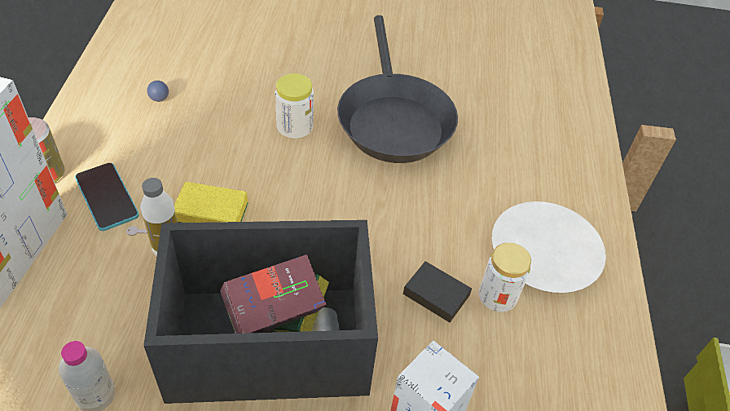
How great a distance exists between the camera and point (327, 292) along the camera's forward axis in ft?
3.813

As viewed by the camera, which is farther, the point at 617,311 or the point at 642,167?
the point at 642,167

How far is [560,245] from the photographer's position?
1256mm

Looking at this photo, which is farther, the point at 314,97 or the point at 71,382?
the point at 314,97

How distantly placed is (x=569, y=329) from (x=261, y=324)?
51.2cm

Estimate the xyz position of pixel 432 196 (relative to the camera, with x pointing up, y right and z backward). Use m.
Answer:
(0.018, 0.126, -1.318)

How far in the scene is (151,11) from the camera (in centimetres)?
163.6

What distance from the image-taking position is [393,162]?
53.76 inches

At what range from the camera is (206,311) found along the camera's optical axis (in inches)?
44.28

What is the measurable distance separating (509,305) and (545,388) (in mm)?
141

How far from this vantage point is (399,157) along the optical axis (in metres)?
1.332

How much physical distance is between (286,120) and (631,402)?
776 mm

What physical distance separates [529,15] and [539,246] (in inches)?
28.22

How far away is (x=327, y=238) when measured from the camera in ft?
3.468

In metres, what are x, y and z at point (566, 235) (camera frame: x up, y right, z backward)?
(-0.054, 0.364, -1.272)

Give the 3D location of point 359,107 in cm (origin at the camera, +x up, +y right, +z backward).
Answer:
(20.3, -1.1, -145.9)

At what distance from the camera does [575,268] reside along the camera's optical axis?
1223 mm

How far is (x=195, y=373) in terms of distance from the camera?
0.960 metres

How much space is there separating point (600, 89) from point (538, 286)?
0.588m

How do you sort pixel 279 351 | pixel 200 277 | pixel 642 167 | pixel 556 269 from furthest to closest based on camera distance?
1. pixel 642 167
2. pixel 556 269
3. pixel 200 277
4. pixel 279 351

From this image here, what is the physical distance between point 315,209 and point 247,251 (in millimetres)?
237

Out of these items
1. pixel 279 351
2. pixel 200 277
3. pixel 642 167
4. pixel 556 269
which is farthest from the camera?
pixel 642 167

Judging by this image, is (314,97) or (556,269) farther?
(314,97)
